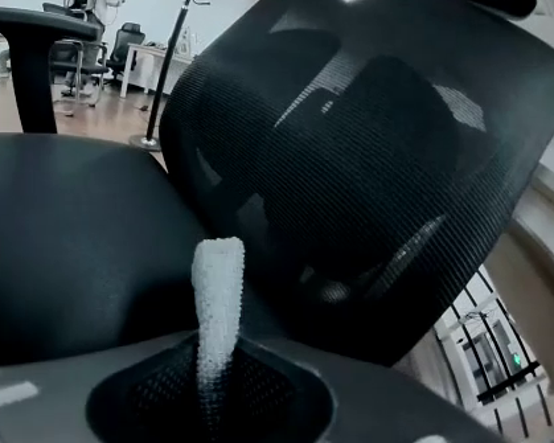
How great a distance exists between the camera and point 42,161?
0.13m

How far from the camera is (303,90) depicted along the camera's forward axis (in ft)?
0.70

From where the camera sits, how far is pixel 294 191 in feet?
0.70

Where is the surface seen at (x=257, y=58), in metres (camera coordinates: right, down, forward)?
(-0.014, -0.223, 0.235)

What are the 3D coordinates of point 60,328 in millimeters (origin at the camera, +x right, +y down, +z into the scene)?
(-130, 69, 67)

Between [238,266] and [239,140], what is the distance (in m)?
0.19

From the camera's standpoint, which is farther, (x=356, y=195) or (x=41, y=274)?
(x=356, y=195)

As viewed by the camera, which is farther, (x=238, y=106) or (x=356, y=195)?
(x=238, y=106)

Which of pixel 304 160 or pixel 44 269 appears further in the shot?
pixel 304 160

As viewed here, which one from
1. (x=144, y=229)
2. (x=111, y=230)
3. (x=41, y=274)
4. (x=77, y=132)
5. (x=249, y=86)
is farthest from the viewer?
(x=77, y=132)

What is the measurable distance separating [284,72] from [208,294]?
0.26 meters

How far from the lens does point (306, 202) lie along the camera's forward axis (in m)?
0.21

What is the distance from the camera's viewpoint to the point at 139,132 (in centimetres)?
134.7

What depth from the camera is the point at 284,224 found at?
0.722 ft

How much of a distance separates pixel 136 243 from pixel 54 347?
0.394ft

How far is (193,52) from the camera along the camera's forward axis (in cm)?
194.1

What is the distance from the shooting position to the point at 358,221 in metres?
0.19

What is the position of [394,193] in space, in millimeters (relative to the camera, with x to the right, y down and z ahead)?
(105, -24, 176)

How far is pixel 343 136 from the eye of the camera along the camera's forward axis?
0.20 metres

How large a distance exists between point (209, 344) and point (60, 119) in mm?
2087

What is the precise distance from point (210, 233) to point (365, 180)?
199 mm

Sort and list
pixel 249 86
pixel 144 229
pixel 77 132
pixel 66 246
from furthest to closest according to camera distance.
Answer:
pixel 77 132 > pixel 249 86 > pixel 144 229 > pixel 66 246

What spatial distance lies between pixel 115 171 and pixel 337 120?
0.28 metres
